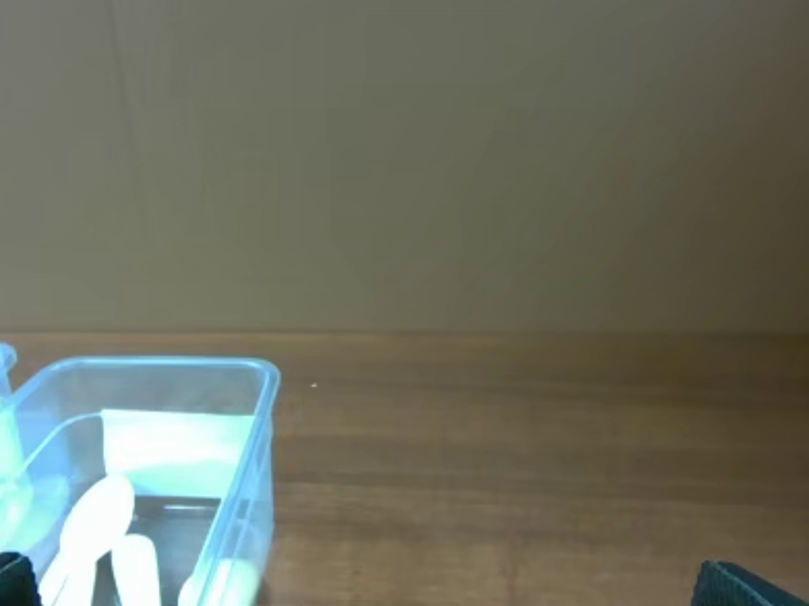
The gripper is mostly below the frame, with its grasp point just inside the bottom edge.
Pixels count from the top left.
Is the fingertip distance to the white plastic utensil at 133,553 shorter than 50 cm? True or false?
true
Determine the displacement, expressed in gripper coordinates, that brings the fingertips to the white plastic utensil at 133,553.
12.1 cm to the left, 17.1 cm down, 19.7 cm forward
